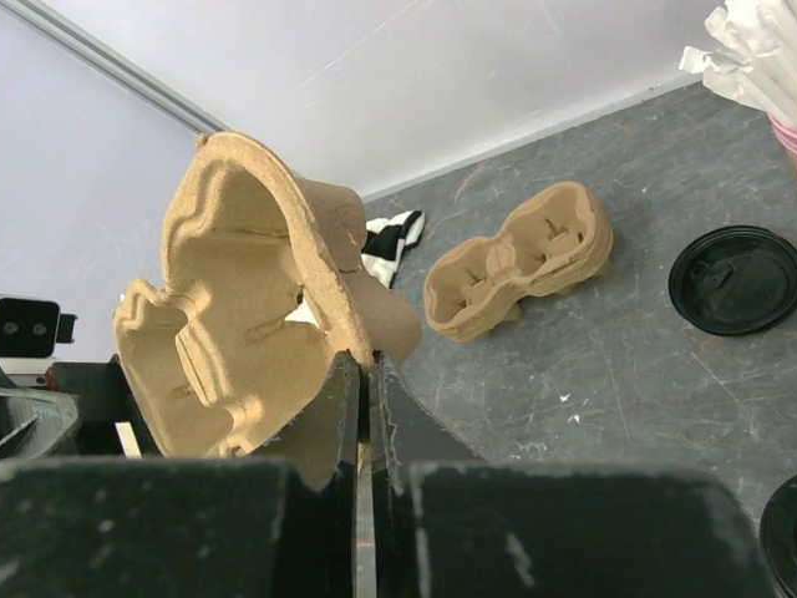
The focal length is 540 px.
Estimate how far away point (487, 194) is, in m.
0.745
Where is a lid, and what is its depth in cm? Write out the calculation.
Pixel: (736, 279)
Edges: (719, 229), (754, 332)
Span in pixels = √((754 - 719)² + (332 - 229)²) = 109 px
Real span ≈ 9.2 cm
Depth = focal length × real span / span in pixels = 540 × 9.2 / 109 = 45.6 cm
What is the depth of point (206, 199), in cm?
17.7
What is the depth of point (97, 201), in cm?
81.3
